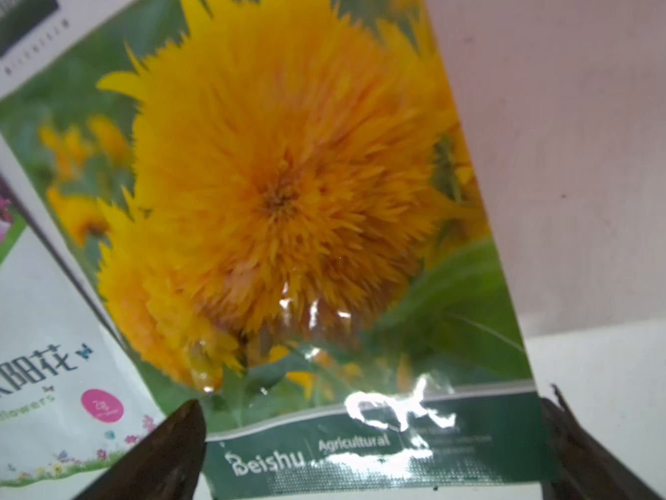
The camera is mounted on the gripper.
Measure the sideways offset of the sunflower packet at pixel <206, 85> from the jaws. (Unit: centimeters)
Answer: 4.3 centimeters to the left
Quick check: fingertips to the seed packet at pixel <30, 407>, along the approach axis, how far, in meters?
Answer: roughly 0.025 meters
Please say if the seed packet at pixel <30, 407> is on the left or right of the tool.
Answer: left
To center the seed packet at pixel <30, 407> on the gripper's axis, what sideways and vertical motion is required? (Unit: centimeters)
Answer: 13.6 centimeters to the left and 3.0 centimeters down
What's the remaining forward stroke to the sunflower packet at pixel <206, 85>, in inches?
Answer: roughly 1.1 inches
